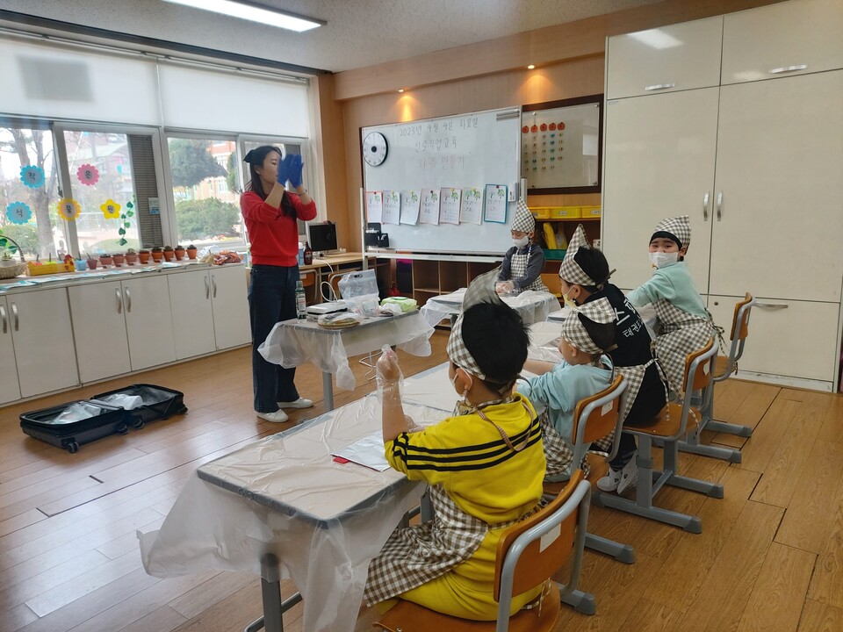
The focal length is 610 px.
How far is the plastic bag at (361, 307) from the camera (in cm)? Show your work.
Endpoints: (342, 300), (378, 297)
Real size ≈ 20.8 cm
Size in pixels = sqrt((378 - 342)^2 + (300 - 297)^2) = 36 px
Distance = focal length * real size / size in pixels = 610 * 20.8 / 36 = 352.4 cm
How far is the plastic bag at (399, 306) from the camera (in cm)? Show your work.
Endpoints: (380, 305), (417, 304)
Real size ≈ 23.3 cm
Size in pixels = sqrt((417 - 380)^2 + (305 - 304)^2) = 37 px
Distance = focal length * real size / size in pixels = 610 * 23.3 / 37 = 384.1 cm
